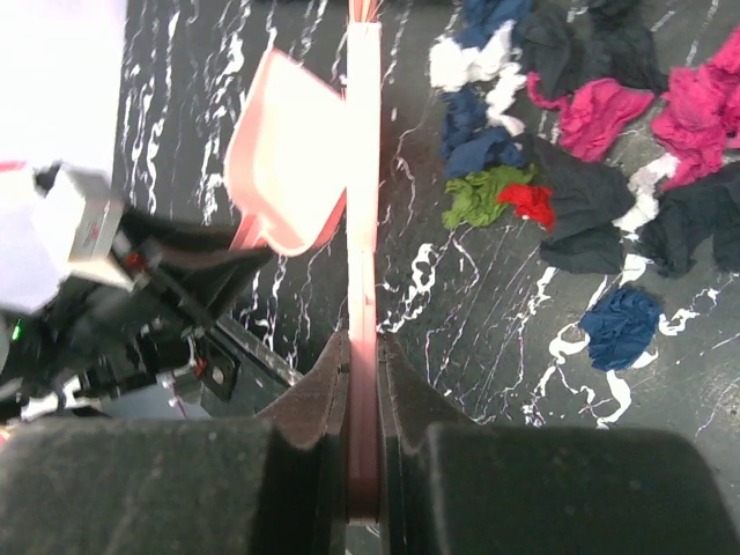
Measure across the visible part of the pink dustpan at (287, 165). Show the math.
Real span ≈ 14.9 cm
Edge pixels: (275, 250), (301, 67)
Span in pixels = √((301 - 275)² + (250 - 67)²) = 185 px
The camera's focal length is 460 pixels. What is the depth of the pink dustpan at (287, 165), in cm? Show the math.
Depth = focal length · real span / span in pixels = 460 · 14.9 / 185 = 37.0 cm
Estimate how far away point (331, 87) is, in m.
0.420
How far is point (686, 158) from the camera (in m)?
0.266
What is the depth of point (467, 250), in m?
0.367
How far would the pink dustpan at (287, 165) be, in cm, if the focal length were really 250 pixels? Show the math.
Depth = focal length · real span / span in pixels = 250 · 14.9 / 185 = 20.1 cm
